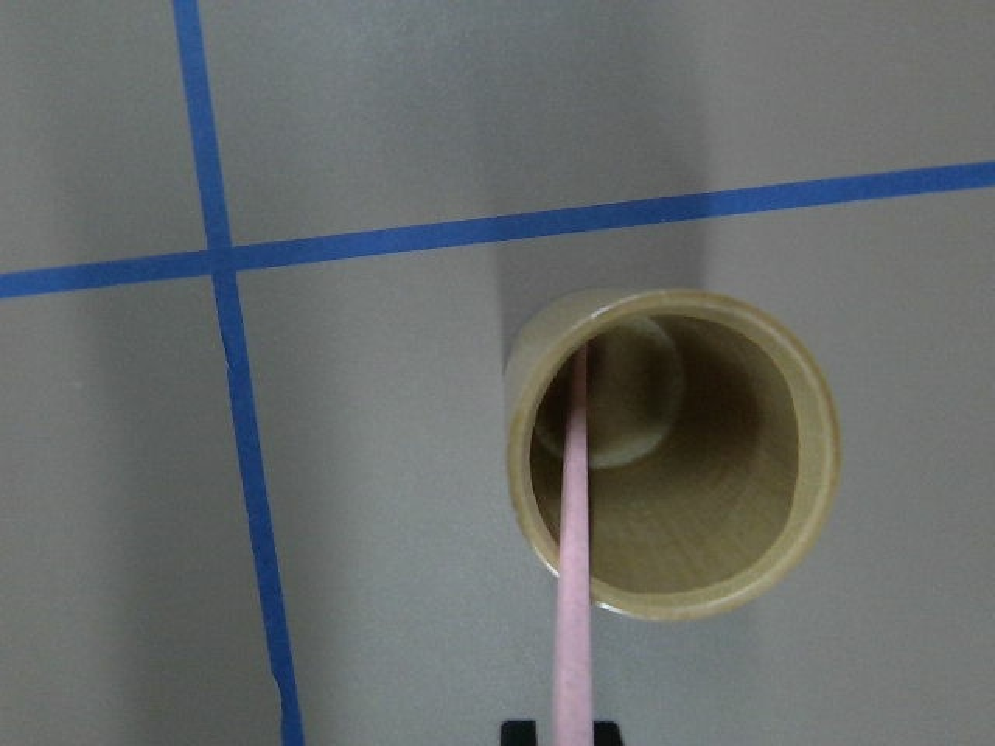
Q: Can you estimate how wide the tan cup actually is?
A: 7.9 cm
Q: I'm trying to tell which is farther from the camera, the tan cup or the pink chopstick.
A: the tan cup
